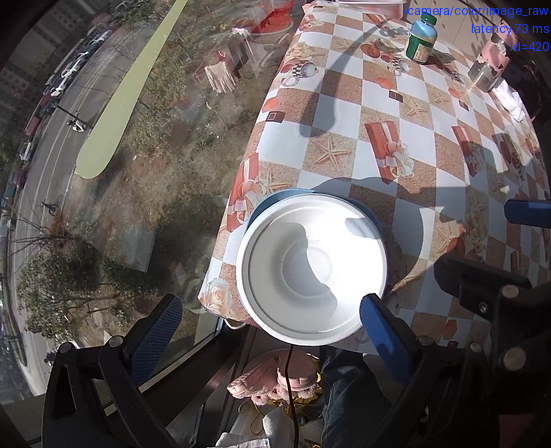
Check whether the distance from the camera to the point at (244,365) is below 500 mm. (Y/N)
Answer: N
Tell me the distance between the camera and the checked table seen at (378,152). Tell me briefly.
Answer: Close to 237 mm.
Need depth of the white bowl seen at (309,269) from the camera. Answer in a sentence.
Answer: The white bowl seen at (309,269) sits about 213 mm away.
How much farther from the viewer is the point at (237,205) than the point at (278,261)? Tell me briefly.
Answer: Close to 38 mm.
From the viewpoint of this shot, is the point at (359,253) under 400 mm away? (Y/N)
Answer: Y
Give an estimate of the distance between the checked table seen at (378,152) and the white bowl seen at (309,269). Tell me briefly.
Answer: Straight line: 177 mm.
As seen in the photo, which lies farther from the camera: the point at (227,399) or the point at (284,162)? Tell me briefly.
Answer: Probably the point at (227,399).
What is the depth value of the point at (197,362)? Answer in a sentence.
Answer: I'd say 389 mm.
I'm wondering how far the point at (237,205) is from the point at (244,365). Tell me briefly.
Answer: Around 666 mm.
